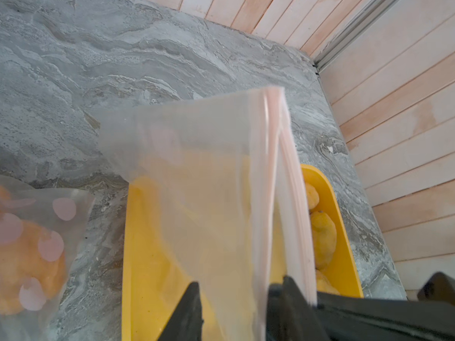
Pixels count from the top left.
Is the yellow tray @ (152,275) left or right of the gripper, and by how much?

Left 10.3 cm.

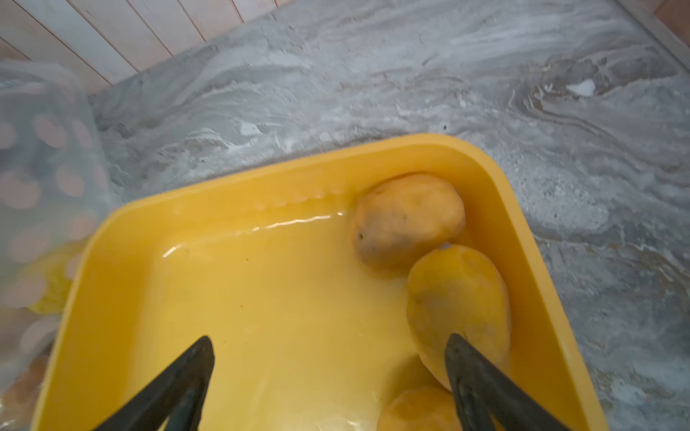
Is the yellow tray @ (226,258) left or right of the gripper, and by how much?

Left 11.6 cm.

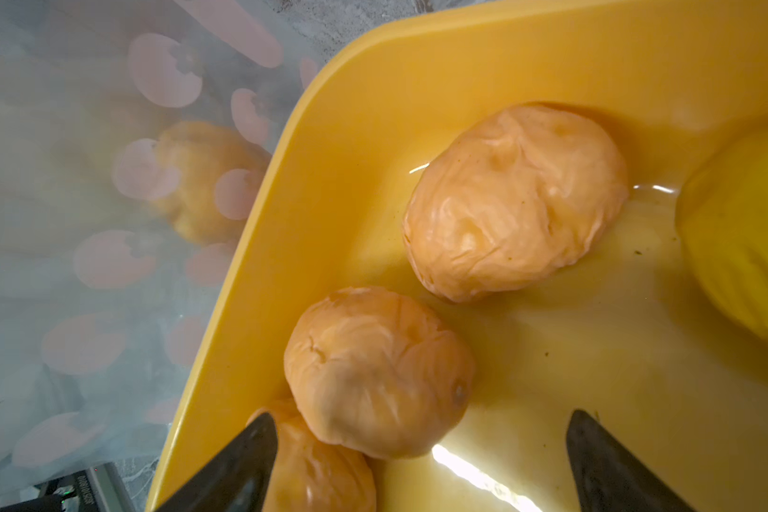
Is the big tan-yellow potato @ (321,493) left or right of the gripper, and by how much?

Left 4.1 cm.

